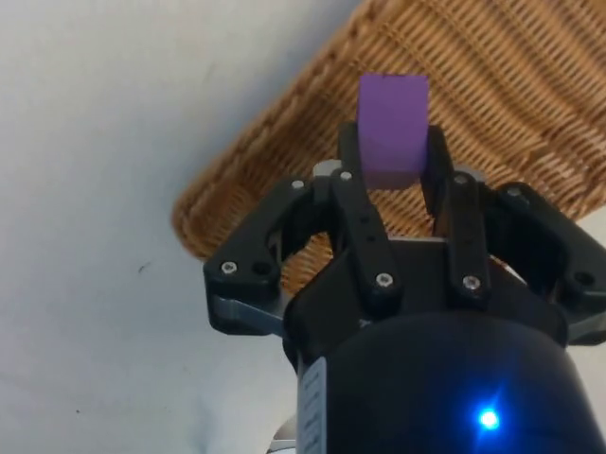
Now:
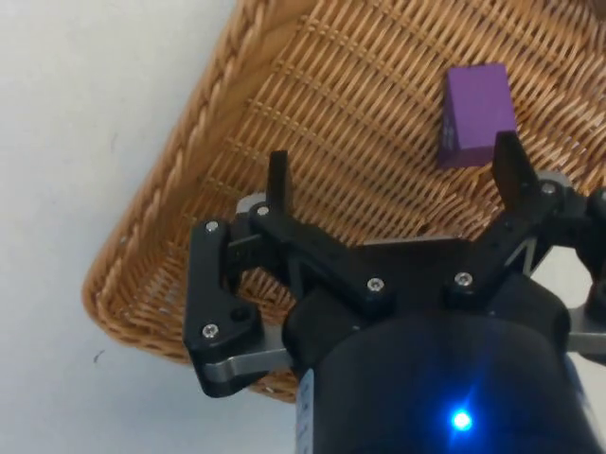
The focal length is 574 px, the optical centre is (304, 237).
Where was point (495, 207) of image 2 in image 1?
[538, 182]
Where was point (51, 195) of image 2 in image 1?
[138, 112]
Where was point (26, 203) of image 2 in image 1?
[113, 116]
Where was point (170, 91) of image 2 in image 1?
[274, 33]
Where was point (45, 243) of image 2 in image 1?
[121, 156]
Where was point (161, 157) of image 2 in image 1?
[278, 98]
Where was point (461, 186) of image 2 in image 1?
[512, 159]
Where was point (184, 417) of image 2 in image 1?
[209, 330]
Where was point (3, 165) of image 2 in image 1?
[99, 77]
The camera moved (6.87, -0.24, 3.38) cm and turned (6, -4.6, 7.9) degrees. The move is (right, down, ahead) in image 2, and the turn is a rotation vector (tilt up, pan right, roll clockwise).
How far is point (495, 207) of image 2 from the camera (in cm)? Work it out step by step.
In image 1: (538, 182)
Lens distortion: small
Corrected for the turn = (538, 182) rotated by (-6, 4.6, -7.9) degrees = (585, 205)
Shift in x = 585 − 495 = 90 px
Pixels from centre = 585 − 304 = 281 px
Depth = (focal length × move right − pixels from centre × move ahead) / shift = (574 × 6.87 − 281 × 3.38) / 90 = (3943.38 − 949.78) / 90 = 2993.6 / 90 = 33.3 cm
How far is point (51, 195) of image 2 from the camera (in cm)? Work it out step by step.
In image 1: (138, 112)
Lens distortion: small
Corrected for the turn = (138, 112) rotated by (-6, 4.6, -7.9) degrees = (178, 195)
Shift in x = 178 − 51 = 127 px
Pixels from centre = 178 − 304 = -126 px
Depth = (focal length × move right − pixels from centre × move ahead) / shift = (574 × 6.87 − (-126) × 3.38) / 127 = (3943.38 − (-425.88)) / 127 = 4369.26 / 127 = 34.4 cm
